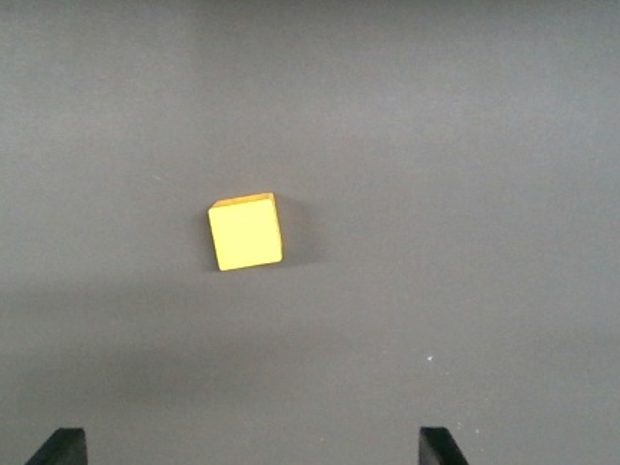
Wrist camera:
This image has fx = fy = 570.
How much jaw opening does the block @ (243, 222) require? Answer in centimetres.
=> 5.1cm
If I'm looking through this camera, how far away is the block @ (243, 222)? Answer in centimetres.
=> 43.5cm
